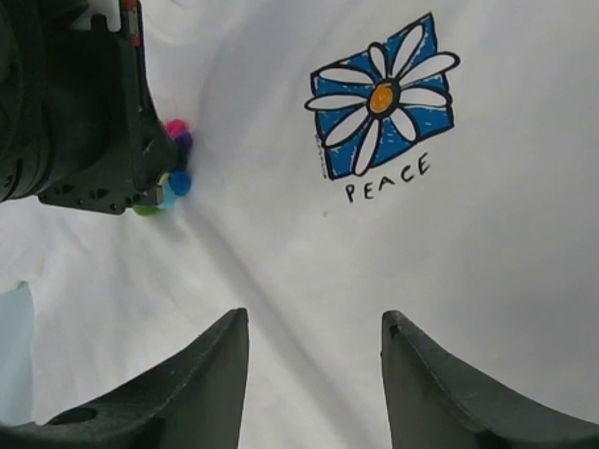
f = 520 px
(1) Depth reading at the flower emblem at pixel column 381, row 99 (centimetres)?
Solution: 27.1 cm
(2) Depth reading at the garment at pixel column 468, row 136 (centimetres)?
Solution: 23.8 cm
(3) Please check if the flower emblem at pixel column 381, row 99's width goes beyond 5 cm. Return a boolean.
Solution: true
